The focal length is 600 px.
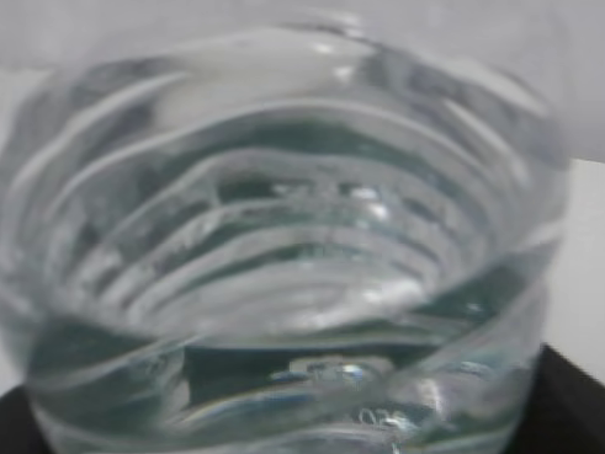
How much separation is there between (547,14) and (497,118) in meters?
0.06

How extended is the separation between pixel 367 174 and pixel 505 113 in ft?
0.26

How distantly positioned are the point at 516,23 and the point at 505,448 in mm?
241

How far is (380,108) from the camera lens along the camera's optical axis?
31.2cm

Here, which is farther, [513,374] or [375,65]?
[375,65]

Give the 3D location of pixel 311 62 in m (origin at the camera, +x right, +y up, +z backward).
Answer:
(0.005, 0.090, -0.327)

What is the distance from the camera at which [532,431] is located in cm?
7.7

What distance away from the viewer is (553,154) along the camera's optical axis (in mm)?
284

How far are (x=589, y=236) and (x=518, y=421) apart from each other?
0.17 meters

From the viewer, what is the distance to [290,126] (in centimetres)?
30.7

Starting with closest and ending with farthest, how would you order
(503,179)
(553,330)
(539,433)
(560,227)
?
(539,433) < (553,330) < (560,227) < (503,179)

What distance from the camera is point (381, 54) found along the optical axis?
0.32m

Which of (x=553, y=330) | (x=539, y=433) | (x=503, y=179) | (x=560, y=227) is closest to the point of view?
(x=539, y=433)

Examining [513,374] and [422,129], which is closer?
[513,374]

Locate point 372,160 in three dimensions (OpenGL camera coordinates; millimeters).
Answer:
(34, 32, -289)

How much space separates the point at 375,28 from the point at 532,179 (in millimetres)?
112

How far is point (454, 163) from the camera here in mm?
286

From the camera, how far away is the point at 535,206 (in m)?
0.26

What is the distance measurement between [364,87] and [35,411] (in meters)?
0.27

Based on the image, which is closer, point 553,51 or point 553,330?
point 553,330

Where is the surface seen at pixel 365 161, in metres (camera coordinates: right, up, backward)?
(0.030, 0.031, -0.288)

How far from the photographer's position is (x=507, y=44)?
289mm

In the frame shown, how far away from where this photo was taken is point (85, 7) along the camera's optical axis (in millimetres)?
357
